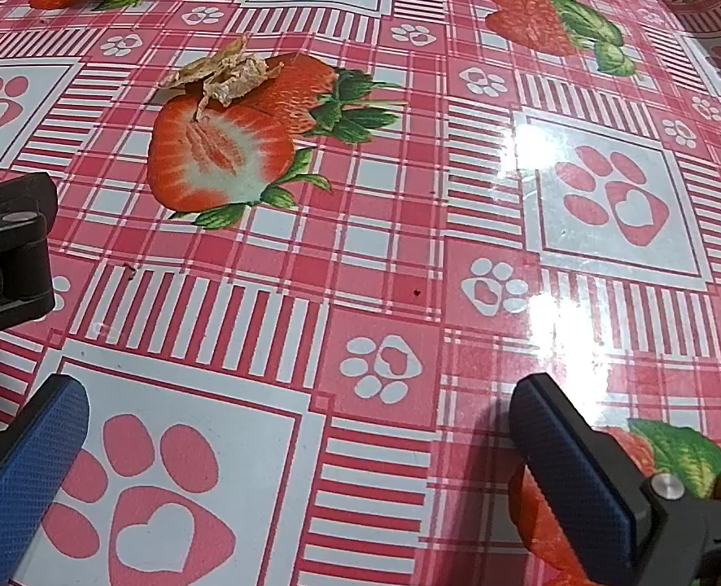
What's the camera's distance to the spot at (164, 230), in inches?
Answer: Its depth is about 5.3 inches.
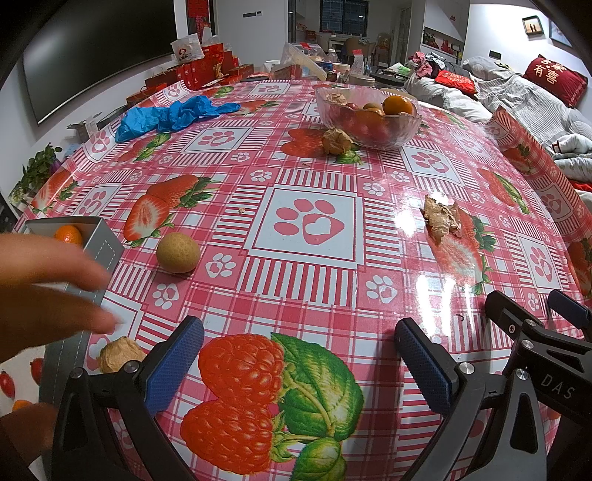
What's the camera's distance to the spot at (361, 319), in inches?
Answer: Its depth is about 4.6 inches.
